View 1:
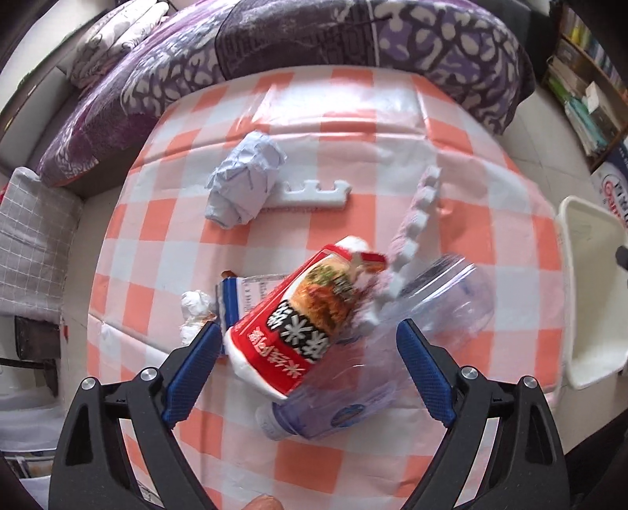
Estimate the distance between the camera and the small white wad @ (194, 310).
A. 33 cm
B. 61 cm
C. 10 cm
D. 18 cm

D.

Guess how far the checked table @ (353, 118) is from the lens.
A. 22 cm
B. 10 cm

A.

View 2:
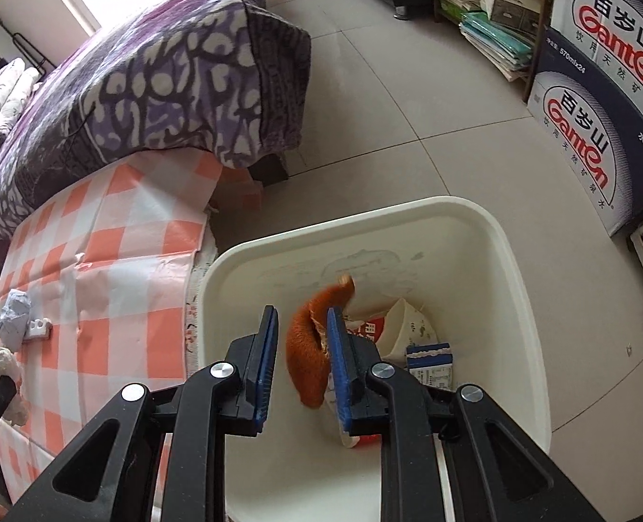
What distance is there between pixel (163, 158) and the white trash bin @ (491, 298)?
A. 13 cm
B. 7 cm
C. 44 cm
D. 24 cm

C.

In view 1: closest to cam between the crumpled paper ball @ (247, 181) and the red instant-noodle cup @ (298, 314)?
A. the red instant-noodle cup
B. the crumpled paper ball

A.

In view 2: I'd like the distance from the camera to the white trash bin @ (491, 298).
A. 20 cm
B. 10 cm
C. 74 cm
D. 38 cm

A.

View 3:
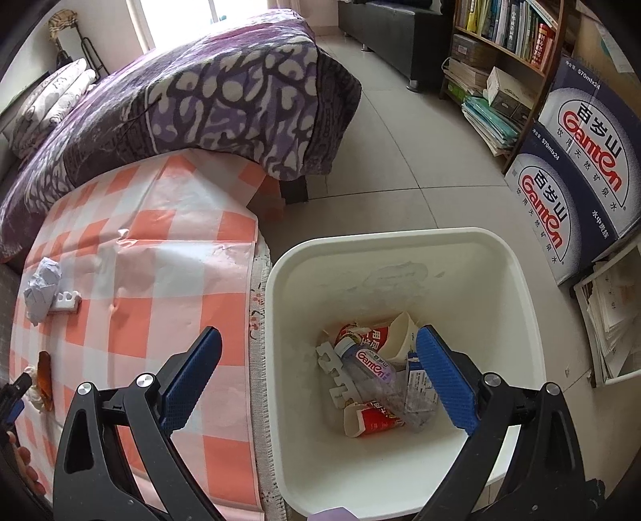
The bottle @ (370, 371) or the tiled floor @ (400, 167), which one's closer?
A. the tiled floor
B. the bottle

B.

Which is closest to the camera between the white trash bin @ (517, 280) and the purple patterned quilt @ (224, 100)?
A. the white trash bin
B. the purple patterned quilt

A.

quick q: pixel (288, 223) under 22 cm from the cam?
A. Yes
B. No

B.

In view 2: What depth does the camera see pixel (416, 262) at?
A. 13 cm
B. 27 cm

B.

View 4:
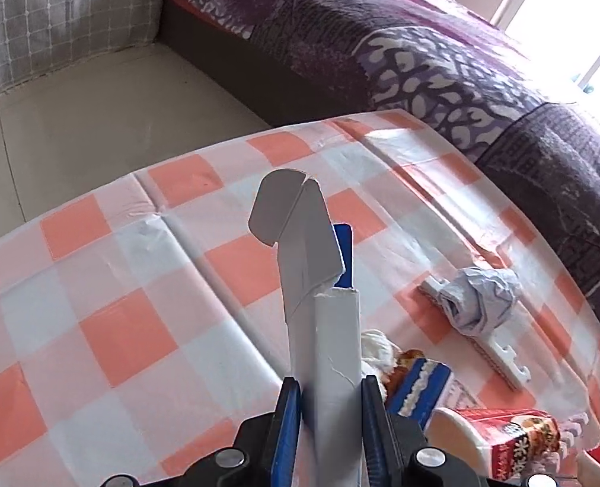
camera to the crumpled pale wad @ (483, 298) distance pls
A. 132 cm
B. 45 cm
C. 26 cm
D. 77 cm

C.

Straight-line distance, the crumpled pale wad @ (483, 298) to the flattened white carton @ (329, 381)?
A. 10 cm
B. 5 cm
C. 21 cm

C.

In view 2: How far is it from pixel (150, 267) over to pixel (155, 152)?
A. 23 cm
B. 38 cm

A.

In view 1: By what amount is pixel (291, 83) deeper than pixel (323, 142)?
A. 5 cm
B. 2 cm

A.

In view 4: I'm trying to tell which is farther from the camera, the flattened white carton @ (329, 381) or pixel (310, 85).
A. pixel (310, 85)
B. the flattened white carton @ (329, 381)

A.

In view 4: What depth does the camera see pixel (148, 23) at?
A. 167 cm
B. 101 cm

B.

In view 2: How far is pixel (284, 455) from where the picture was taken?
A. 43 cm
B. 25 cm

B.

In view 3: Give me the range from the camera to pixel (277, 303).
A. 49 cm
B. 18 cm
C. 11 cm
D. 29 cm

B.

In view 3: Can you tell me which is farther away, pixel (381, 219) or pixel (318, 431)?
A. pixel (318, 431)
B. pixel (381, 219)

B.

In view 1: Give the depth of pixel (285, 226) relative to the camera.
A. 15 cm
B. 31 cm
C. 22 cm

C.

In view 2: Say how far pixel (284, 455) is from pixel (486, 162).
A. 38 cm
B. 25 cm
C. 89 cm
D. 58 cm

D.

